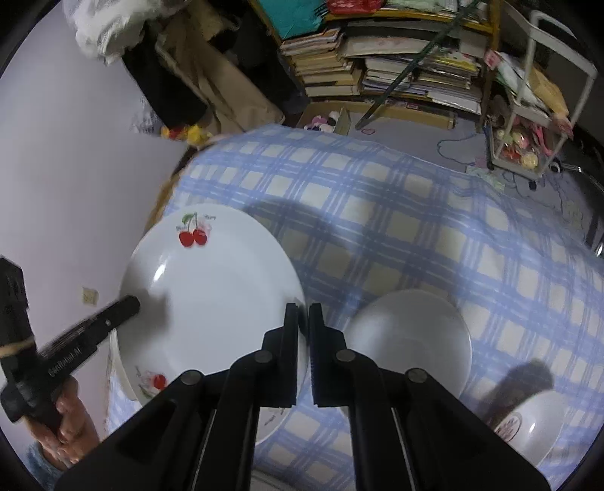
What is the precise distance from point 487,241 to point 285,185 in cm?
23.1

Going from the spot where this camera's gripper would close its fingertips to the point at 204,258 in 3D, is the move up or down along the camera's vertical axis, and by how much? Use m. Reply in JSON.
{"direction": "up", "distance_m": 0.030}

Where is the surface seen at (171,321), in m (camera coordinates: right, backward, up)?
(-0.117, -0.178, -0.064)

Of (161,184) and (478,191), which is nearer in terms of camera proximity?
(478,191)

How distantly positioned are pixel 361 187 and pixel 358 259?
80 millimetres

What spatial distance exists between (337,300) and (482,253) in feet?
0.493

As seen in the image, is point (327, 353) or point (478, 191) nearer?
point (327, 353)

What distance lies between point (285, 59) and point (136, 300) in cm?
84.9

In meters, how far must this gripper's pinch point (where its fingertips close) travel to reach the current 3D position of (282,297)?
0.017

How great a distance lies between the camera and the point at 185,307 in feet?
0.581

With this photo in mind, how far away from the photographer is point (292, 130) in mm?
359

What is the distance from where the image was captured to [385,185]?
0.756 feet

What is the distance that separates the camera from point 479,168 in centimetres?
55.3

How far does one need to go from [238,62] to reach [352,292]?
0.894 m

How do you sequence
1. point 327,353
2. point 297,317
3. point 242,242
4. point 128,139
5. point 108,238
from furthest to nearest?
point 108,238, point 128,139, point 242,242, point 297,317, point 327,353

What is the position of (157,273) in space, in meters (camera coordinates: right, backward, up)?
(-0.132, -0.184, -0.021)

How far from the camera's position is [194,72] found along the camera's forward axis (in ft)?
1.943

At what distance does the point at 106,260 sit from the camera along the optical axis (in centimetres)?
84.2

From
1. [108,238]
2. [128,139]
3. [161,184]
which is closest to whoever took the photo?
[128,139]

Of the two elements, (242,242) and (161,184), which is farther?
(161,184)

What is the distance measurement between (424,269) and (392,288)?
35 millimetres

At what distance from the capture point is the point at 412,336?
0.497 feet

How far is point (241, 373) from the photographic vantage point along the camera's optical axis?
0.067 m

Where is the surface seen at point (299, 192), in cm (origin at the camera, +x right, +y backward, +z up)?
(-0.2, -26.0, 6.6)

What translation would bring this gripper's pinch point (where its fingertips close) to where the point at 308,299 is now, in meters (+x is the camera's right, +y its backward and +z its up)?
(0.006, -0.096, -0.012)

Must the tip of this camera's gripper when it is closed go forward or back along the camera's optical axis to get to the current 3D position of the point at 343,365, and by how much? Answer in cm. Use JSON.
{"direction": "back", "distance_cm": 5.6}

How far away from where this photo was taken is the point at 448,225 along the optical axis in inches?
7.51
